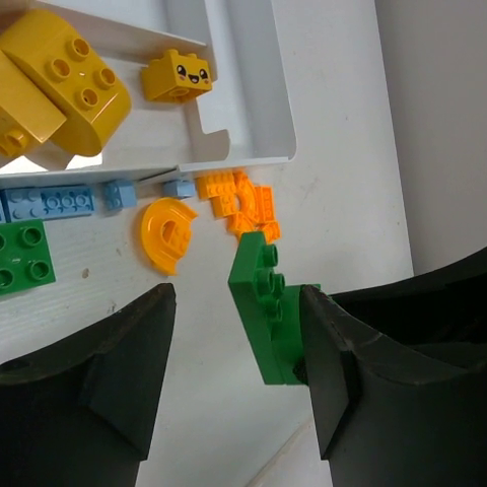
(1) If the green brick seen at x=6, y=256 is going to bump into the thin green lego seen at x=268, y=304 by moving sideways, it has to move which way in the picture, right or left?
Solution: right
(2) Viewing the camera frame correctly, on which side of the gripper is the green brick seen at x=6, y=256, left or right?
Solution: left
